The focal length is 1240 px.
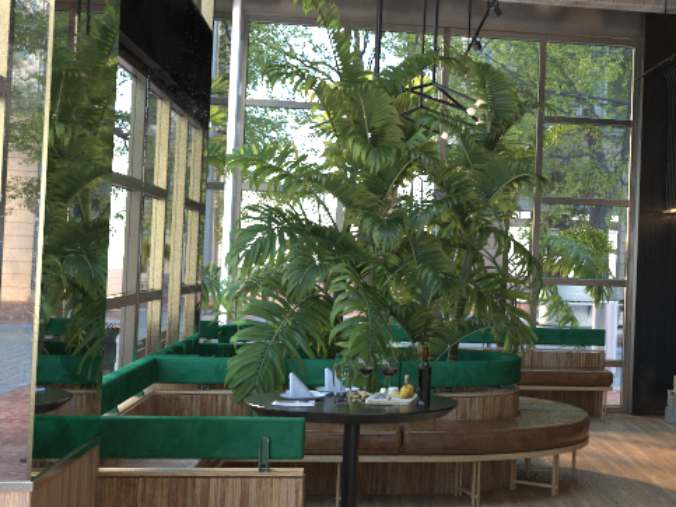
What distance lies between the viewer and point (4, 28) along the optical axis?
4164 mm

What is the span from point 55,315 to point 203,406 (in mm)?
3750

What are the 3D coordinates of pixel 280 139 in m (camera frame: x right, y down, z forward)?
(-0.54, -1.11, 12.41)

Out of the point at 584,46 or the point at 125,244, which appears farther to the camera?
the point at 584,46

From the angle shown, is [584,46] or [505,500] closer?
[505,500]

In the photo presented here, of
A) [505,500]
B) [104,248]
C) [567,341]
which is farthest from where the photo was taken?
[567,341]

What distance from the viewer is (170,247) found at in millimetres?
8163

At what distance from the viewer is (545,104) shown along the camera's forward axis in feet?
28.5

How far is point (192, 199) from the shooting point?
26.8 ft

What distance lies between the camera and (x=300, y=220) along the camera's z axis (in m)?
8.65

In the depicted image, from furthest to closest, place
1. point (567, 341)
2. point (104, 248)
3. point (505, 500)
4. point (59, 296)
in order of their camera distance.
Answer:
1. point (567, 341)
2. point (505, 500)
3. point (104, 248)
4. point (59, 296)

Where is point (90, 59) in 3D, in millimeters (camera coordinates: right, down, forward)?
(-863, -695, 4699)

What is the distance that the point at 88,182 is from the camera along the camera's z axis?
478cm

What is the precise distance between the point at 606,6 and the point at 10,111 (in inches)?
333

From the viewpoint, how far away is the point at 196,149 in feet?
26.8

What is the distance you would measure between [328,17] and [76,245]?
4.69m

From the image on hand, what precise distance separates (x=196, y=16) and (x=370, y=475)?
3099 mm

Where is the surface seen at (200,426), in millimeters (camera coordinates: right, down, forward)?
(-526, 686, 5186)

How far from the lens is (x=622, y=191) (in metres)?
12.3

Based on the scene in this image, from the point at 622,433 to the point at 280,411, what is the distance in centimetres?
541

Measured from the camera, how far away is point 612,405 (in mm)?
12332

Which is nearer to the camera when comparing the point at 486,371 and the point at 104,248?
the point at 104,248

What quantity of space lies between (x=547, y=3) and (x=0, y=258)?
8458 mm
